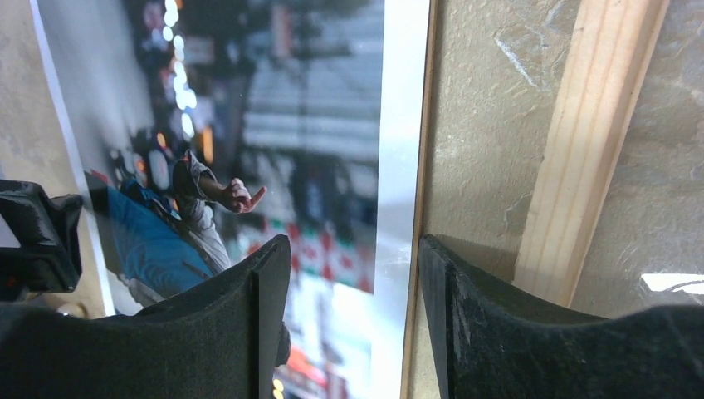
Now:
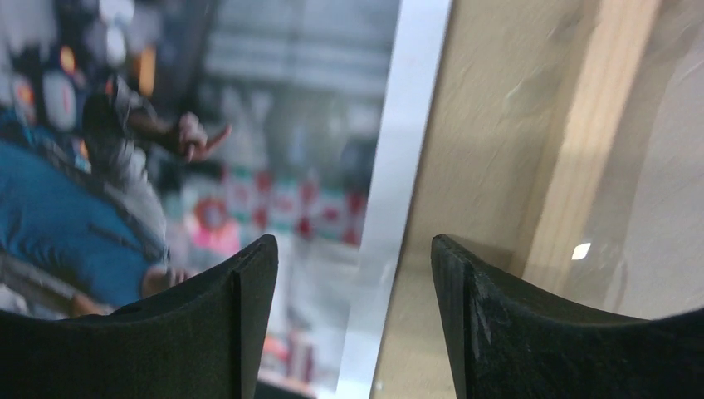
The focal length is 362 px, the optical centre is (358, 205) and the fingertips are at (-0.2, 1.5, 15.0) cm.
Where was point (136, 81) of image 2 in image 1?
[201, 153]
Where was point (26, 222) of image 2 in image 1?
[147, 257]
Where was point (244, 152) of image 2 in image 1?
[277, 208]
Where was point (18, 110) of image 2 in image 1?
[137, 178]
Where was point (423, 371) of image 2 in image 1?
out of view
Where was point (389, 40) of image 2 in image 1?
[375, 109]
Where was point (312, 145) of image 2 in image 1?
[326, 201]
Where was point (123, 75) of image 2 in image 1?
[193, 149]
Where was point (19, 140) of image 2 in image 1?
[139, 199]
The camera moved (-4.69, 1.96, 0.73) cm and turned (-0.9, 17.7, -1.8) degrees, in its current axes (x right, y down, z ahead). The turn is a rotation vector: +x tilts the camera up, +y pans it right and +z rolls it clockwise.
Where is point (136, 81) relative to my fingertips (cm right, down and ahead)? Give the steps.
Same point in image 1: (201, 153)
Lens distortion: small
With the camera's turn undone = (201, 153) rotated by (0.9, -17.7, 1.8) degrees = (43, 127)
Shift in x = 43 - 136 = -93 px
Pixels from centre = 43 - 358 = -315 px
Depth = (focal length * move right - pixels from centre * move ahead) / shift = (362 * (-4.69) - (-315) * 0.73) / (-93) = (-1697.78 - (-229.95)) / (-93) = -1467.83 / (-93) = 15.8 cm
Right of the camera = (x - centre x) * depth / focal length = (136 - 358) * 15.8 / 362 = -9.7 cm
Down from the camera = (y - centre y) * depth / focal length = (81 - 205) * 15.8 / 362 = -5.4 cm
From the fingertips = (right, down, depth) - fingertips = (-9.7, -5.4, 15.8) - (-0.2, 1.5, 15.0) = (-9.5, -6.9, 0.8) cm
Would the fingertips close on that exact spot? no
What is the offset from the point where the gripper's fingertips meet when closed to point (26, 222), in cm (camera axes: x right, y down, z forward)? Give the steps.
Same point in image 1: (147, 257)
Lens distortion: small
With the camera's turn undone = (147, 257) rotated by (0.9, -17.7, 1.8) degrees = (-44, 255)
Shift in x = -44 - 26 = -70 px
Pixels from centre = -44 - 358 = -402 px
Depth = (focal length * move right - pixels from centre * move ahead) / shift = (362 * (-4.69) - (-402) * 0.73) / (-70) = (-1697.78 - (-293.46)) / (-70) = -1404.32 / (-70) = 20.1 cm
Right of the camera ~ -18.8 cm
Down from the camera ~ 0.9 cm
From the fingertips = (right, down, depth) - fingertips = (-18.8, 0.9, 20.1) - (-0.2, 1.5, 15.0) = (-18.6, -0.6, 5.1) cm
Would the fingertips close on that exact spot? no
